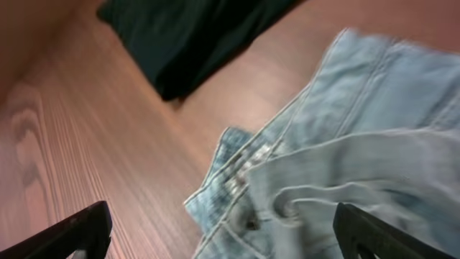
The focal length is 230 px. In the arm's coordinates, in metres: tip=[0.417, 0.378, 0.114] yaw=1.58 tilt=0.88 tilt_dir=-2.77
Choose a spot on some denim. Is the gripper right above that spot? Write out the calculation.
Denim: pixel (382, 87)
Going straight down, the gripper lands at: (271, 217)
Offset right in the picture ≈ 0.084 m
Offset up in the picture ≈ 0.086 m
Picture right, in the arm's axes = (cos(yaw), sin(yaw)) = (cos(1.58), sin(1.58)) = (-0.009, 1.000)
Picture up, in the arm's axes = (-sin(yaw), cos(yaw)) = (-1.000, -0.009)
Move = offset right · picture right + offset up · picture up = 0.084 · (-0.009, 1.000) + 0.086 · (-1.000, -0.009) = (-0.087, 0.083) m
Target = tip + move = (0.417, 0.378) + (-0.087, 0.083) = (0.330, 0.461) m
Length of the move = √((-0.087)² + 0.083²) = 0.120 m
Lined up (within 0.02 m)? 0.120 ≥ 0.02, so no
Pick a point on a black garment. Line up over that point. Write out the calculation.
Black garment: pixel (182, 35)
Going straight down, the gripper lands at: (271, 217)
Offset right in the picture ≈ -0.094 m
Offset up in the picture ≈ 0.199 m
Picture right, in the arm's axes = (cos(yaw), sin(yaw)) = (cos(1.58), sin(1.58)) = (-0.009, 1.000)
Picture up, in the arm's axes = (-sin(yaw), cos(yaw)) = (-1.000, -0.009)
Move = offset right · picture right + offset up · picture up = -0.094 · (-0.009, 1.000) + 0.199 · (-1.000, -0.009) = (-0.198, -0.096) m
Target = tip + move = (0.417, 0.378) + (-0.198, -0.096) = (0.219, 0.282) m
Length of the move = √((-0.198)² + (-0.096)²) = 0.220 m
Lined up before the move (within 0.02 m)? 0.220 ≥ 0.02, so no
